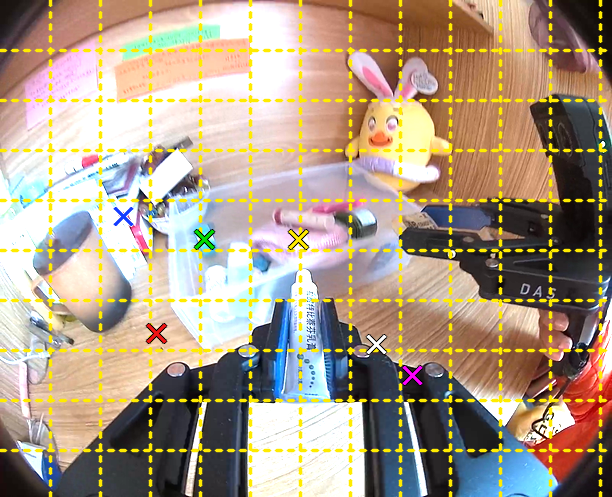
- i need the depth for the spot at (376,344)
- 0.20 meters.
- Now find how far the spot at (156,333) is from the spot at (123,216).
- 0.14 meters.
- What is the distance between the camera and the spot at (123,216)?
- 0.22 meters.
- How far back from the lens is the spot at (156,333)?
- 0.20 meters.
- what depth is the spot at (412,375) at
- 0.07 meters.
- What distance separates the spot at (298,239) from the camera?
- 0.20 meters.
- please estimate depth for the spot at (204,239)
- 0.25 meters.
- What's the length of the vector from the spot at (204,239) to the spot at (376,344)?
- 0.22 meters.
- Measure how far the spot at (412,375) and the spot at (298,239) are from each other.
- 0.15 meters.
